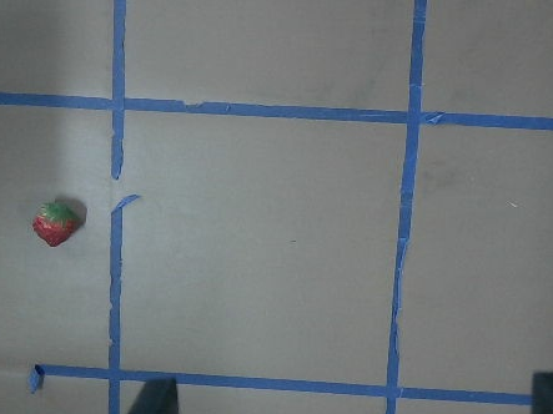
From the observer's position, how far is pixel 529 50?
17.57 inches

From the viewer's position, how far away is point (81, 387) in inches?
20.93

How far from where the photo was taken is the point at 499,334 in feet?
1.609

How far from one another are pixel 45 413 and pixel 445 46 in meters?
0.471

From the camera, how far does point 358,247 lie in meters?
0.487

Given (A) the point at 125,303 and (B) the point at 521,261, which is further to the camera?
(A) the point at 125,303

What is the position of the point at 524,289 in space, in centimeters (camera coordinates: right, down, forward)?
(20.9, 7.0, 48.2)

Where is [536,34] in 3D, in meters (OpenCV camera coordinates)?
(0.206, -0.137, 0.444)

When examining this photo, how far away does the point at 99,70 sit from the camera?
479 millimetres

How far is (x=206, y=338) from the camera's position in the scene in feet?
1.683

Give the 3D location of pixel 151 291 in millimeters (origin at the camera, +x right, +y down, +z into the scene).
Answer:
(-107, 72, 509)

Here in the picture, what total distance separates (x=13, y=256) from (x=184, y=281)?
0.150 m

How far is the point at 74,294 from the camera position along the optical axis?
1.694 feet

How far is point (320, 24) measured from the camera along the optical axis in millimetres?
457

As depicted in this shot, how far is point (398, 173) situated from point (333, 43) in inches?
4.68

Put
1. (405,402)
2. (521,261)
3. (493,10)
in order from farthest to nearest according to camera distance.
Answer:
(405,402), (521,261), (493,10)

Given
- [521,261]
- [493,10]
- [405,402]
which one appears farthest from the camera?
[405,402]

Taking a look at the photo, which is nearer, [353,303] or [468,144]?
[468,144]

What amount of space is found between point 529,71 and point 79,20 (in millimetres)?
366

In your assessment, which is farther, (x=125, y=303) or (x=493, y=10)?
(x=125, y=303)

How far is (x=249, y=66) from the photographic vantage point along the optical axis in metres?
0.468

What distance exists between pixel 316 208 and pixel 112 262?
18.0 centimetres

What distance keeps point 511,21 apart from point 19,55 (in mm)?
399
